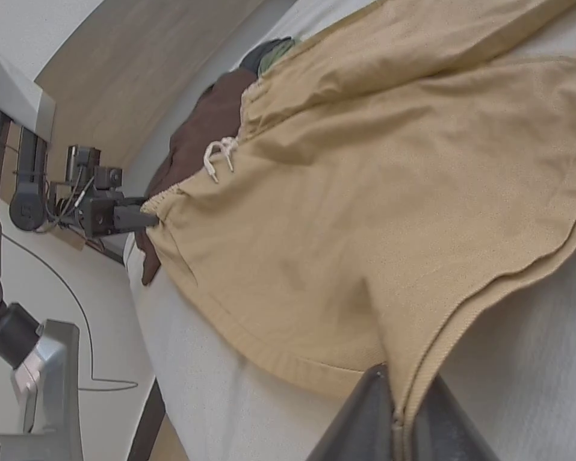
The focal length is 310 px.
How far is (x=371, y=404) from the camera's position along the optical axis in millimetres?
72

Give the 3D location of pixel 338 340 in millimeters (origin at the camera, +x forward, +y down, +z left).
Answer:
(162, 59, -24)

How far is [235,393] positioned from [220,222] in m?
0.17

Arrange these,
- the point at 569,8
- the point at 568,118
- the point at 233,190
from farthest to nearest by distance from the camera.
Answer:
the point at 233,190
the point at 569,8
the point at 568,118

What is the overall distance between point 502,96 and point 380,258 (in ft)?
0.41

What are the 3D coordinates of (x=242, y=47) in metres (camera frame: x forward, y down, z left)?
(1.038, -0.634, 0.195)

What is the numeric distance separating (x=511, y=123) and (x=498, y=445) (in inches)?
6.27

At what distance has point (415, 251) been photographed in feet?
0.48

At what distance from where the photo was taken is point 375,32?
0.32m

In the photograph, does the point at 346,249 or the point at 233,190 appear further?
the point at 233,190

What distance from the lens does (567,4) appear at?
4.81 inches

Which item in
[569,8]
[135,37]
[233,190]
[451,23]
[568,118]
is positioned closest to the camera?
[568,118]

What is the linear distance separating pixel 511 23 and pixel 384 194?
15.8cm

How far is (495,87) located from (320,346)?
0.19 m

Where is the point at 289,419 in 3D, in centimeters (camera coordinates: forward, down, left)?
(17.8, 11.3, 0.5)

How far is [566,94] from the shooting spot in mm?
111

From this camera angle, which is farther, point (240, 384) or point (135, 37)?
point (135, 37)

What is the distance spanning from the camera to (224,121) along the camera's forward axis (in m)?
0.54

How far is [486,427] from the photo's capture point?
0.308 feet

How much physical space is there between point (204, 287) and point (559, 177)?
283mm

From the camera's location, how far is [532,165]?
0.381 feet

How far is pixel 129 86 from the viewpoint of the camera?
90.7cm

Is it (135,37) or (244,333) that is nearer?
(244,333)
